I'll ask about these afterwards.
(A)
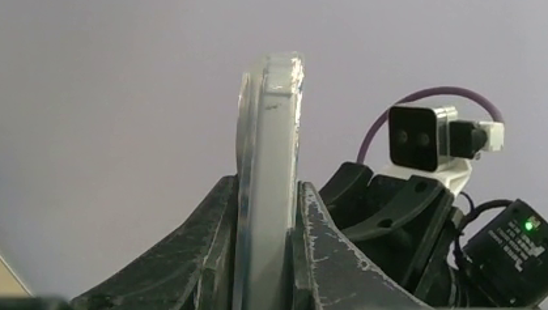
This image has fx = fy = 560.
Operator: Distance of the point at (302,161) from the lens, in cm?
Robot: 80.9 centimetres
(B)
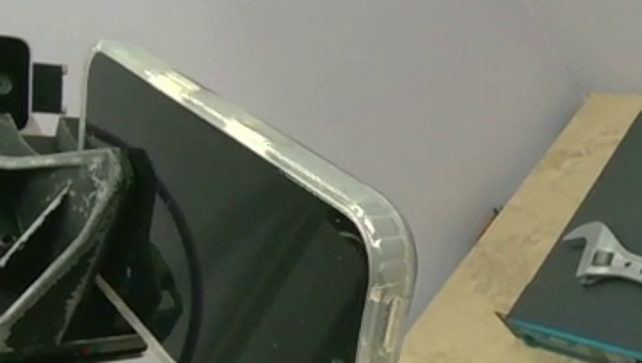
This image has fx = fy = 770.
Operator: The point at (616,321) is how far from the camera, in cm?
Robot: 63.8 centimetres
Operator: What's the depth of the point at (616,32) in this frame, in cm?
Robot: 87.8 centimetres
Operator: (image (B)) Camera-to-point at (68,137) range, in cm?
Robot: 32.0 centimetres
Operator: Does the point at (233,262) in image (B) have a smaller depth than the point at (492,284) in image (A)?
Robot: Yes
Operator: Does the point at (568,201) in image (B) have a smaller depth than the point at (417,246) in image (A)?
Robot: No
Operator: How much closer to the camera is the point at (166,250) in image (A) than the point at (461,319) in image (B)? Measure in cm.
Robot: 74.9 centimetres
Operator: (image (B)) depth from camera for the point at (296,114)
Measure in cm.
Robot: 83.2 centimetres
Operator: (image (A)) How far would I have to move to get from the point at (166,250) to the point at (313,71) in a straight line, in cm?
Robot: 71.4 centimetres
